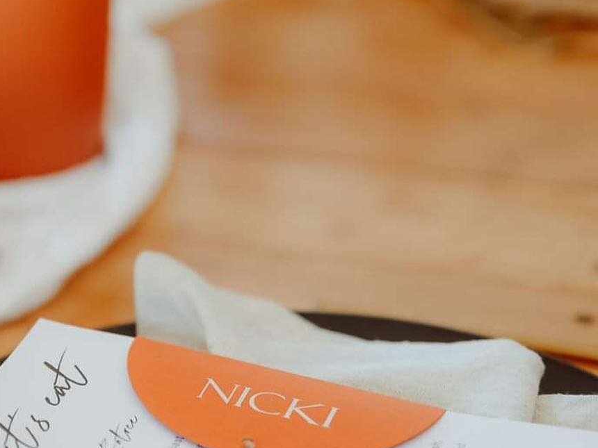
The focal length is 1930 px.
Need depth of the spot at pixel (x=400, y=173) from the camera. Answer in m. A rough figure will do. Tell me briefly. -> Roughly 0.80 m.
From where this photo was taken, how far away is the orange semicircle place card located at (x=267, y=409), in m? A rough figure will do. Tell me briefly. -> 0.54 m.
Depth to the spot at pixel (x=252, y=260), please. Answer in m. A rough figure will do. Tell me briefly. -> Roughly 0.73 m from the viewpoint.
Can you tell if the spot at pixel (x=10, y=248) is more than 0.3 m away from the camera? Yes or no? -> Yes.
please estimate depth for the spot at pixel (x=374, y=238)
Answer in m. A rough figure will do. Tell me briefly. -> 0.75 m from the camera.
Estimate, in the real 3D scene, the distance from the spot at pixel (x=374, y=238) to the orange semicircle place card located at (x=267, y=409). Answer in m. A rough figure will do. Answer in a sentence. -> My estimate is 0.22 m.
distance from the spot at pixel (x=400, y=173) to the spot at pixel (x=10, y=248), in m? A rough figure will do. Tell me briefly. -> Approximately 0.17 m.
